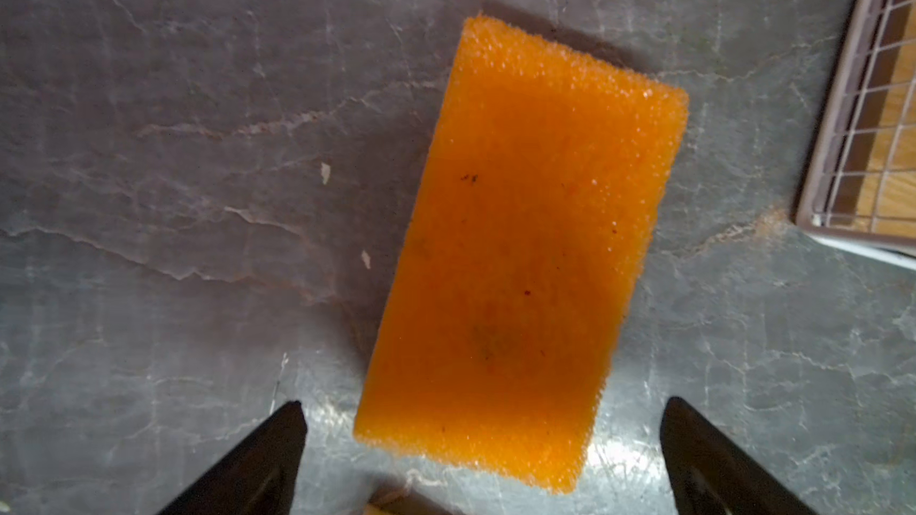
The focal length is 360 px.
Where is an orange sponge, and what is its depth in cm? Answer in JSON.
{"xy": [523, 252], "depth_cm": 10.1}
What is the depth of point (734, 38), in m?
0.124
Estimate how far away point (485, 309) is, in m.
0.102
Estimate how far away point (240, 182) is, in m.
0.115
